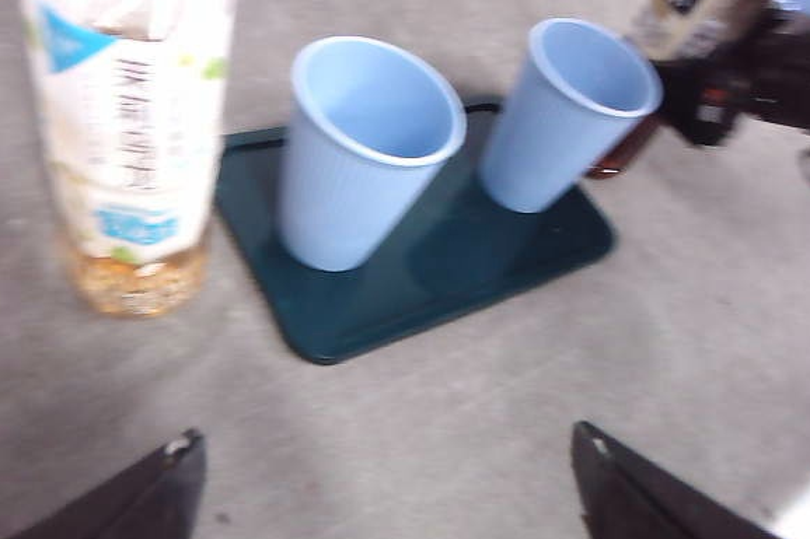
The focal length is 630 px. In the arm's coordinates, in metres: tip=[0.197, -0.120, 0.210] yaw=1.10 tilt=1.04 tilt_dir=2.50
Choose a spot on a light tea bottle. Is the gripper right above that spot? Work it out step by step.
Light tea bottle: pixel (128, 125)
Going straight down, the gripper lands: below the picture
Error right in the picture ≈ -0.080 m
Error up in the picture ≈ 0.122 m
Picture right, in the arm's axes = (cos(yaw), sin(yaw)) = (cos(1.10), sin(1.10)) = (0.454, 0.891)
Picture up, in the arm's axes = (-sin(yaw), cos(yaw)) = (-0.891, 0.454)
Move = error right · picture right + error up · picture up = -0.080 · (0.454, 0.891) + 0.122 · (-0.891, 0.454) = (-0.145, -0.016) m
Target = tip + move = (0.197, -0.120) + (-0.145, -0.016) = (0.052, -0.136) m
Length of the move = √((-0.145)² + (-0.016)²) = 0.146 m
Lined up (within 0.02 m)? 0.146 ≥ 0.02, so no
